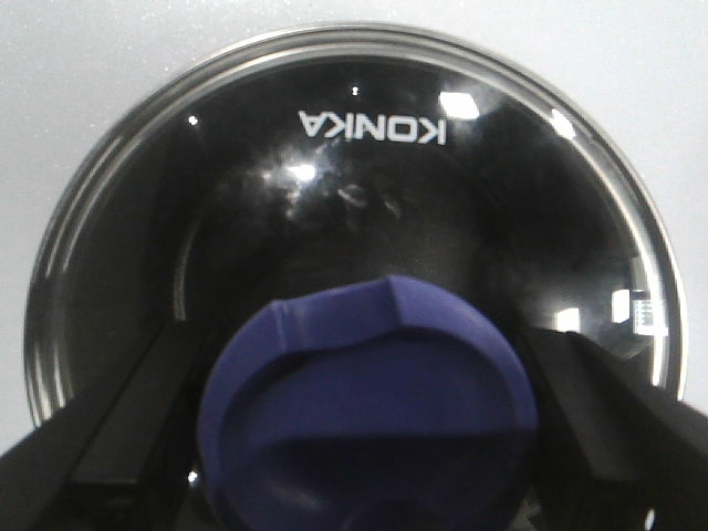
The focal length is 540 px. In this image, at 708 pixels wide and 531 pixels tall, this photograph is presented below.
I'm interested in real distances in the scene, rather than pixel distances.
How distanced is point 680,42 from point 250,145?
0.624 ft

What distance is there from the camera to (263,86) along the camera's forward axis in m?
0.14

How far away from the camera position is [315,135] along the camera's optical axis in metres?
0.14

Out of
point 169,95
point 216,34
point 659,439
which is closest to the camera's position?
point 659,439

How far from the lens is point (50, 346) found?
0.14 m

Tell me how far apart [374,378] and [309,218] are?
6.8 centimetres

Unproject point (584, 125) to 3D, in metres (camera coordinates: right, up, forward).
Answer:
(0.059, 0.029, 0.139)

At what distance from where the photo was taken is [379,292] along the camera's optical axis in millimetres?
88

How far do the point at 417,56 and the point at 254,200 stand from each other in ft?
0.19

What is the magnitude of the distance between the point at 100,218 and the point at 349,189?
66mm

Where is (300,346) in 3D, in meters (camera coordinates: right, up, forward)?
(-0.009, -0.017, 0.087)

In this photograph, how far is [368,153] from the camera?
5.61 inches

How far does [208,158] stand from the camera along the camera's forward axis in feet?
0.47

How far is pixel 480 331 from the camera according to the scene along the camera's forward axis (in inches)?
3.50

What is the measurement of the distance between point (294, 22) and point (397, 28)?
0.10 metres

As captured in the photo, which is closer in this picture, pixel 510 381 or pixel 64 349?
pixel 510 381

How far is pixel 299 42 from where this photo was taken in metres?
0.14

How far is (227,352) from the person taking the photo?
89mm

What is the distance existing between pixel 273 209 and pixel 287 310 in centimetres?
6.4

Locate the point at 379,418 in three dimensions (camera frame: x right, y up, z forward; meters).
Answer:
(0.004, -0.029, 0.088)

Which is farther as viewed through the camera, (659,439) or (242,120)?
(242,120)

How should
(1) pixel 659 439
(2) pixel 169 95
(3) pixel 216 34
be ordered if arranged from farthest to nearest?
(3) pixel 216 34, (2) pixel 169 95, (1) pixel 659 439

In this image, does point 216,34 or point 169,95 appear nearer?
point 169,95
